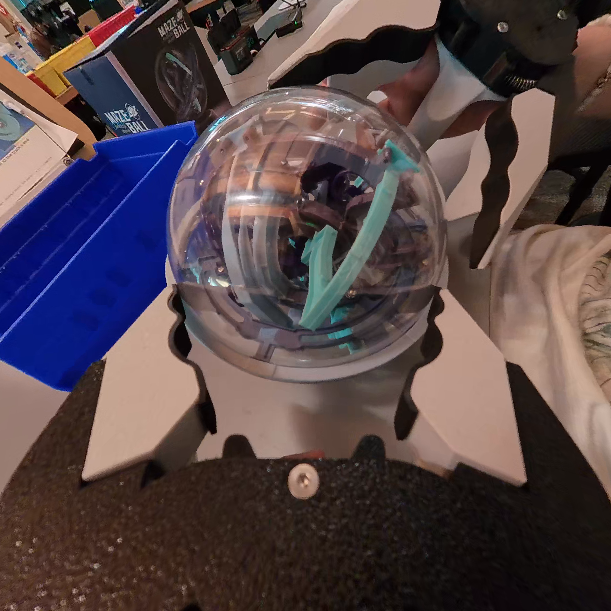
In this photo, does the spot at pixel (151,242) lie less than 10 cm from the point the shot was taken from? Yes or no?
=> no
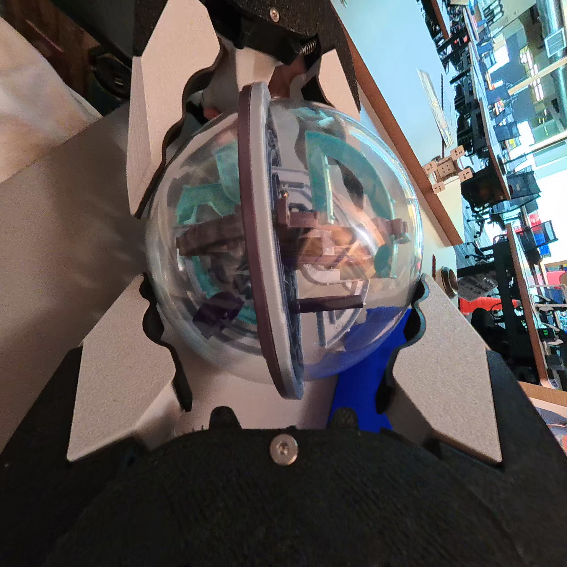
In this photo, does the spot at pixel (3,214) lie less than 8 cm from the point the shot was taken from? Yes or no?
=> no
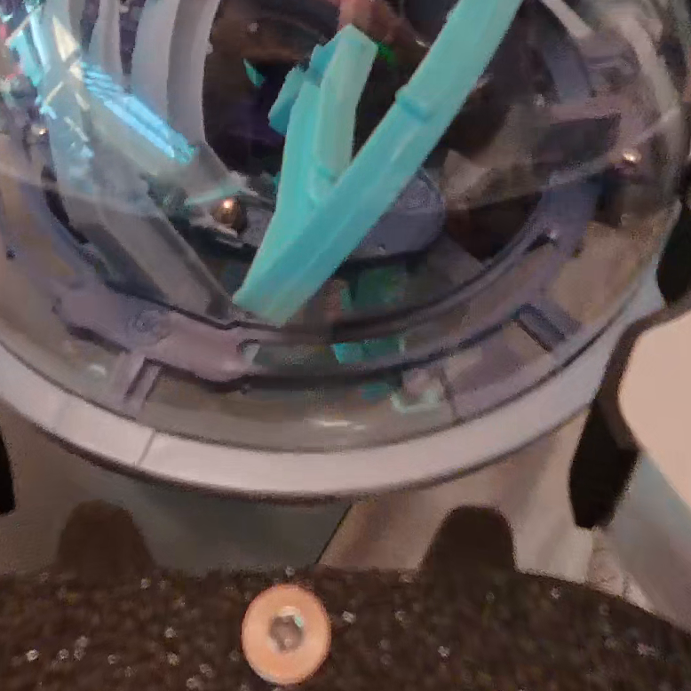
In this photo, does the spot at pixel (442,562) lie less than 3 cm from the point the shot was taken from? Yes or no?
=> no
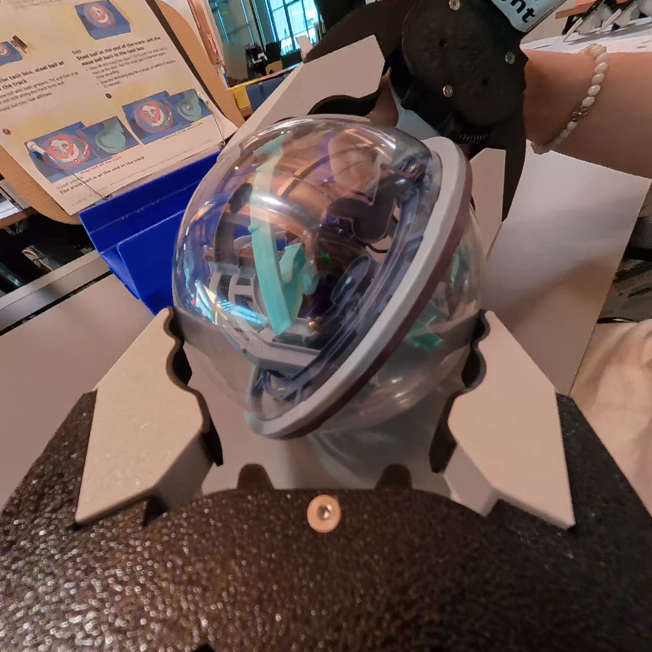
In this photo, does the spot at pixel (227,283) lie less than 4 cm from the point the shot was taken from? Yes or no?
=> no
